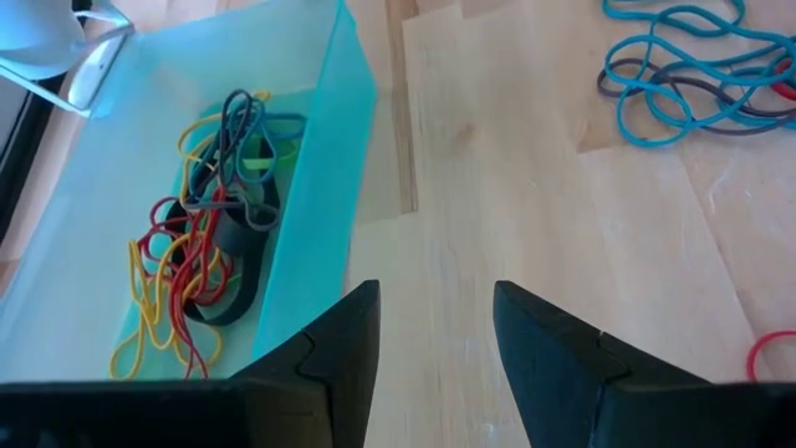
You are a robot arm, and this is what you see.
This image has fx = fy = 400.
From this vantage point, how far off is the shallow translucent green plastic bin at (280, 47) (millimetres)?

That's 268 mm.

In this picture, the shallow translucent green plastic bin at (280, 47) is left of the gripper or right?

Left for the shallow translucent green plastic bin at (280, 47).

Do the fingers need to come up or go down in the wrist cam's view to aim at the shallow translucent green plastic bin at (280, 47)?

Up, as the camera sees it.

